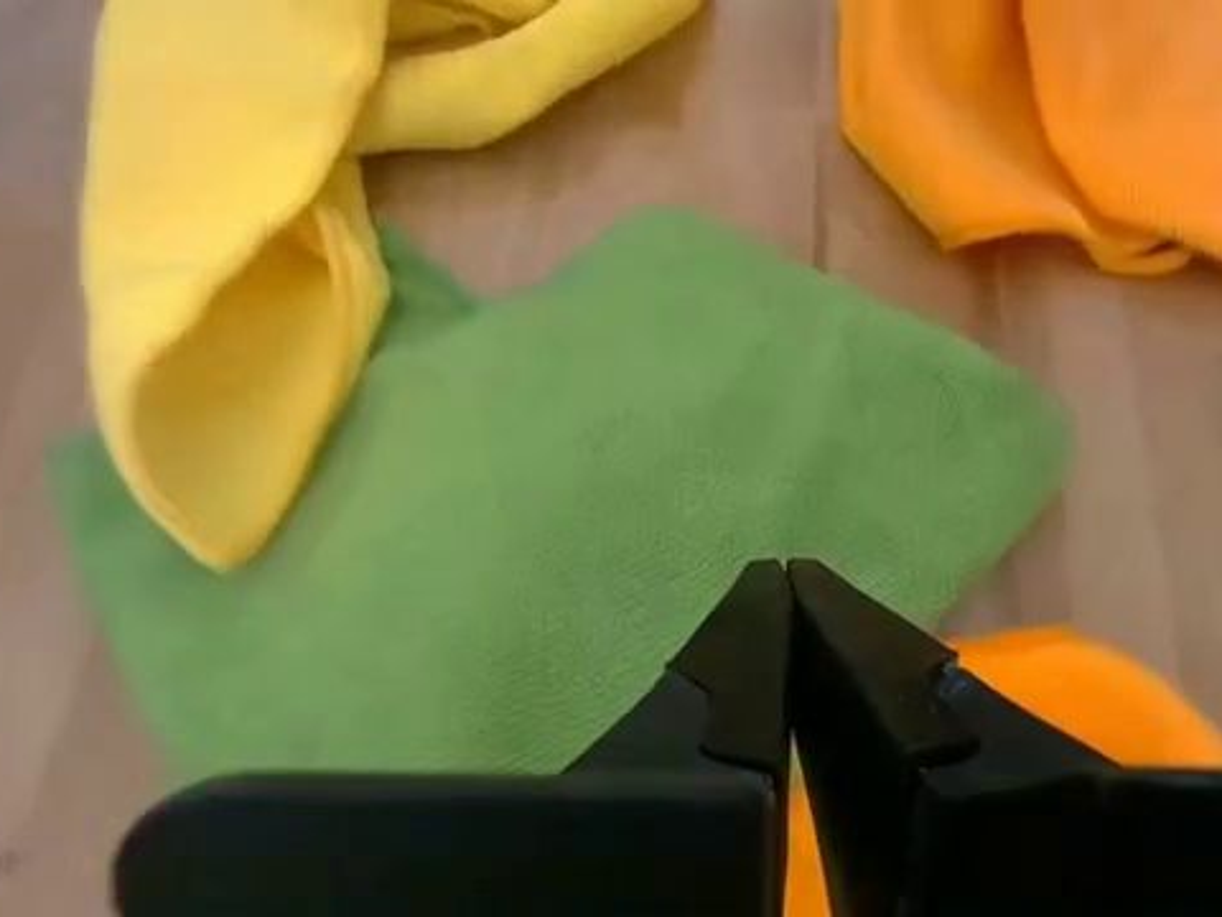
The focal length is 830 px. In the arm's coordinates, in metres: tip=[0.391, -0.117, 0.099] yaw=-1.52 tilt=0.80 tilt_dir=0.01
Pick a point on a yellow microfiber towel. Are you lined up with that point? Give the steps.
Yellow microfiber towel: pixel (255, 90)
Where the gripper would land if lowered vertically: (725, 728)
Offset right in the picture ≈ -0.137 m
Offset up in the picture ≈ 0.171 m
Picture right, in the arm's axes = (cos(yaw), sin(yaw)) = (cos(-1.52), sin(-1.52)) = (0.051, -0.999)
Picture up, in the arm's axes = (-sin(yaw), cos(yaw)) = (0.999, 0.051)
Move = offset right × picture right + offset up × picture up = -0.137 × (0.051, -0.999) + 0.171 × (0.999, 0.051) = (0.164, 0.146) m
New position = tip + move = (0.391, -0.117) + (0.164, 0.146) = (0.555, 0.029) m
Length of the move = √(0.164² + 0.146²) = 0.220 m
Lined up (within 0.02 m)? 0.220 ≥ 0.02, so no
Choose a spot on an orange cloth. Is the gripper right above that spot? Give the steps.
Orange cloth: pixel (1167, 128)
Where the gripper would land if lowered vertically: (725, 728)
Offset right in the picture ≈ 0.136 m
Offset up in the picture ≈ 0.174 m
Picture right, in the arm's axes = (cos(yaw), sin(yaw)) = (cos(-1.52), sin(-1.52)) = (0.051, -0.999)
Picture up, in the arm's axes = (-sin(yaw), cos(yaw)) = (0.999, 0.051)
Move = offset right × picture right + offset up × picture up = 0.136 × (0.051, -0.999) + 0.174 × (0.999, 0.051) = (0.181, -0.127) m
New position = tip + move = (0.391, -0.117) + (0.181, -0.127) = (0.572, -0.244) m
Length of the move = √(0.181² + (-0.127)²) = 0.221 m
Lined up (within 0.02 m)? 0.221 ≥ 0.02, so no
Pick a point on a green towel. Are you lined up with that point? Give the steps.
Green towel: pixel (625, 431)
Where the gripper would land if lowered vertically: (725, 728)
Offset right in the picture ≈ -0.025 m
Offset up in the picture ≈ 0.059 m
Picture right, in the arm's axes = (cos(yaw), sin(yaw)) = (cos(-1.52), sin(-1.52)) = (0.051, -0.999)
Picture up, in the arm's axes = (-sin(yaw), cos(yaw)) = (0.999, 0.051)
Move = offset right × picture right + offset up × picture up = -0.025 × (0.051, -0.999) + 0.059 × (0.999, 0.051) = (0.058, 0.028) m
New position = tip + move = (0.391, -0.117) + (0.058, 0.028) = (0.449, -0.089) m
Length of the move = √(0.058² + 0.028²) = 0.064 m
Lined up (within 0.02 m)? 0.064 ≥ 0.02, so no
